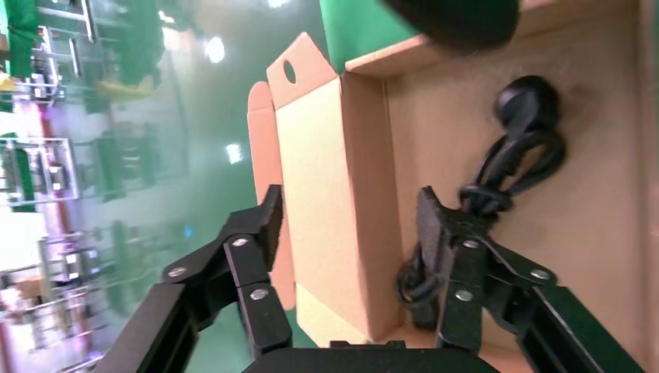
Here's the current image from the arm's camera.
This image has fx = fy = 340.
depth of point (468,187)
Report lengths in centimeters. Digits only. 23.5
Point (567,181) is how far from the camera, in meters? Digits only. 0.215
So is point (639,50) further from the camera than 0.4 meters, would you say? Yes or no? no
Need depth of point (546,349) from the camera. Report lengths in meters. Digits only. 0.094
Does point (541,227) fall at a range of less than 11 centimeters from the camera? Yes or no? no
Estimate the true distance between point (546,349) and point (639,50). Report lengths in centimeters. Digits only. 18.5
